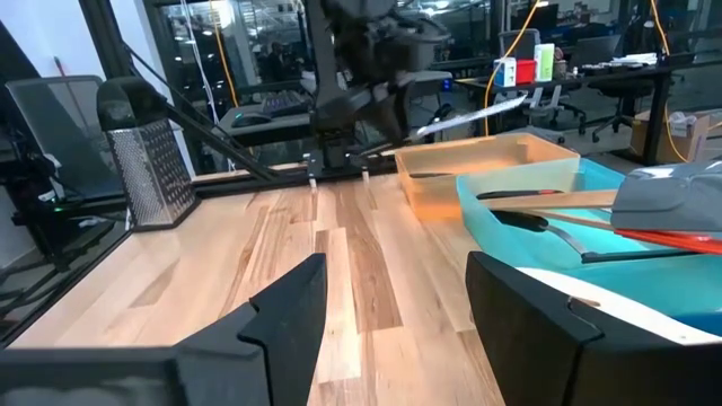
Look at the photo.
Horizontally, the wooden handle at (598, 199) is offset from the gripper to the right.
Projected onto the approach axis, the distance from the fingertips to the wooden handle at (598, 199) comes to 224mm.
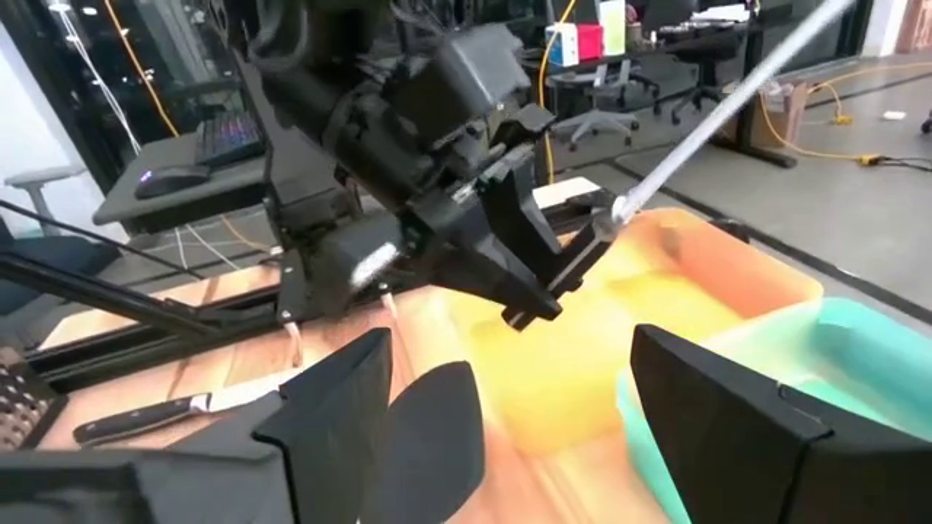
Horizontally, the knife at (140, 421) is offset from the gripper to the left.
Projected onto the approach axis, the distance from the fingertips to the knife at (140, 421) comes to 241mm.
